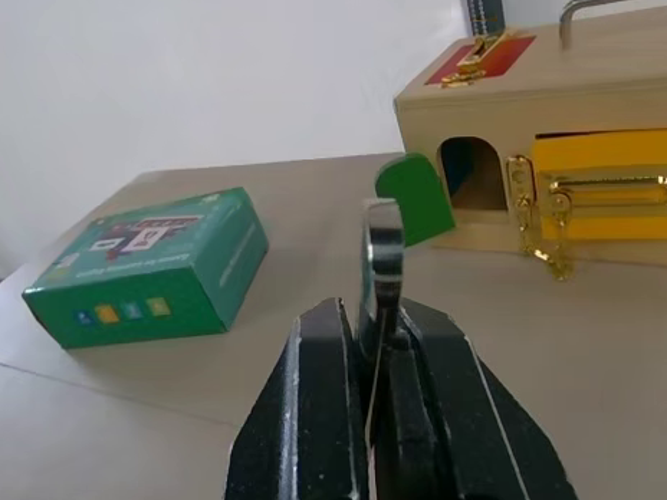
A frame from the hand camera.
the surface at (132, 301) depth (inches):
18.6
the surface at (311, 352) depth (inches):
2.9
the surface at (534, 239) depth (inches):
16.2
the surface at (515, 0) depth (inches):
26.9
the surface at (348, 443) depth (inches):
2.4
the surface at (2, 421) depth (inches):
18.2
